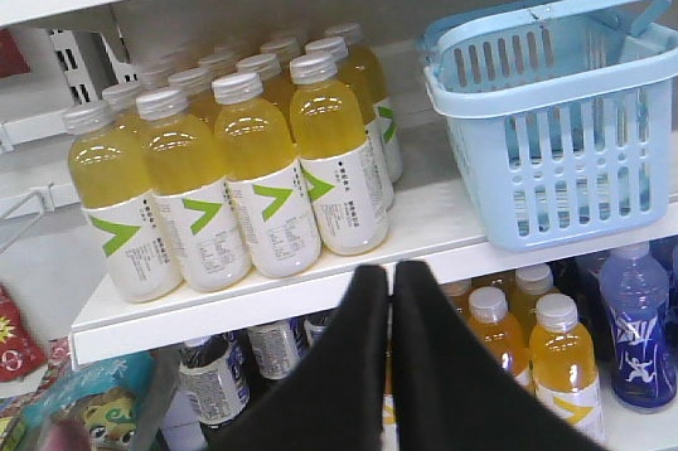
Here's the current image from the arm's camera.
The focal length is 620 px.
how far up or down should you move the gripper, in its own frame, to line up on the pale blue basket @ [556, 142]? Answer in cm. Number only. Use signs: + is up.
-10.0
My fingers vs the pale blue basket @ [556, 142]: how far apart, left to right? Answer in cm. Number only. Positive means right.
13.5
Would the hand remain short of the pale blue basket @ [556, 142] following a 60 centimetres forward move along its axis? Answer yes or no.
No
